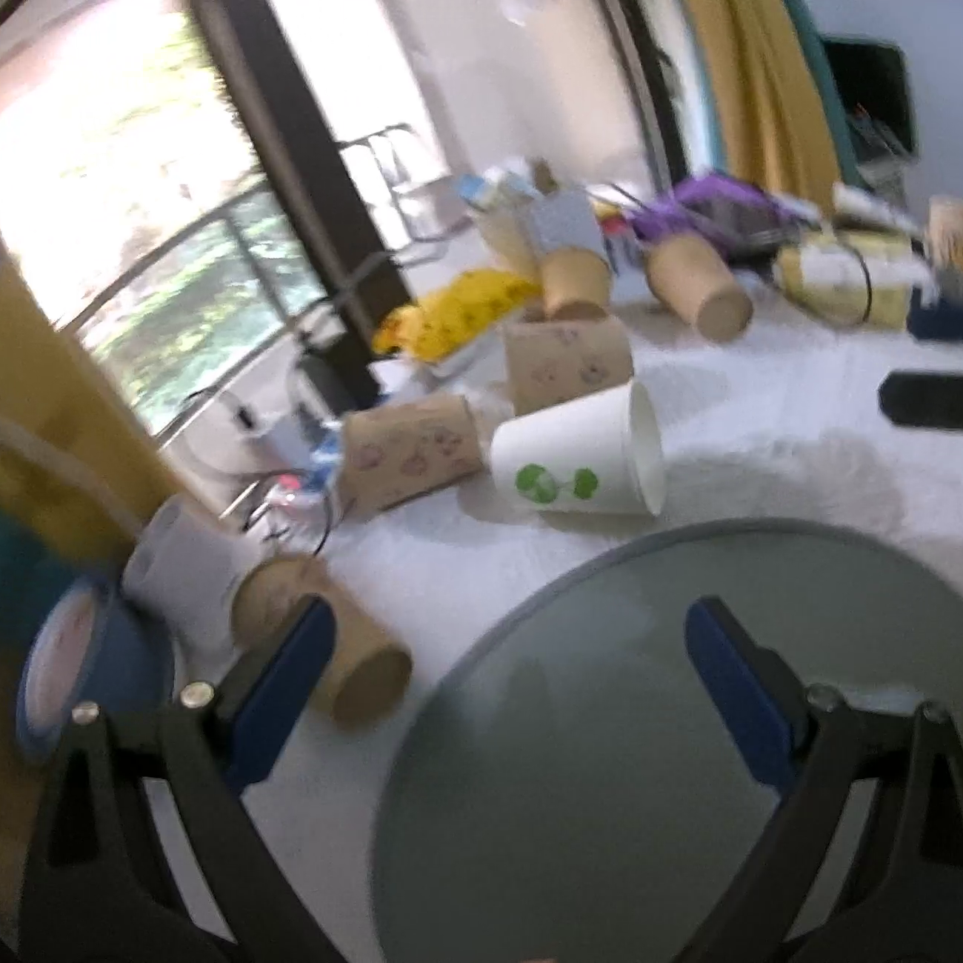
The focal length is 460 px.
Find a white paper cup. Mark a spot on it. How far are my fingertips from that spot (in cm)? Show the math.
Where the fingertips would meet: pixel (504, 600), depth ≈ 13.1 cm
White paper cup: pixel (590, 452), depth ≈ 23.4 cm
Forward = object depth - fingertip depth = 23.4 - 13.1 = 10.3 cm
Right of the fingertips ≈ 4.5 cm
Down from the fingertips ≈ -5.0 cm
Straight-line distance = sqrt(forward^2 + right^2 + down^2) = sqrt(10.3^2 + 4.5^2 + (-5.0)^2) = 12.3 cm
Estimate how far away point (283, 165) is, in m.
0.35
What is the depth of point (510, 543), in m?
0.29
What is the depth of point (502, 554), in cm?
28.4
